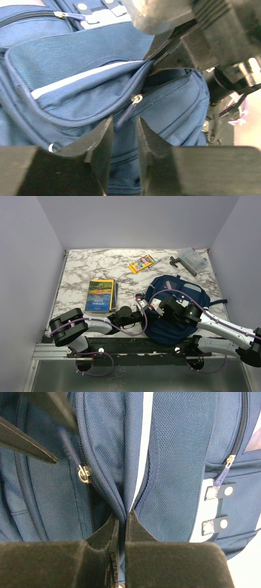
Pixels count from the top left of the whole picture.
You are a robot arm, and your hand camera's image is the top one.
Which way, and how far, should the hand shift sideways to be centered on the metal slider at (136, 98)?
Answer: Right: 1.2 centimeters
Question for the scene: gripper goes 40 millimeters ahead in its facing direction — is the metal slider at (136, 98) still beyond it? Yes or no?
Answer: No
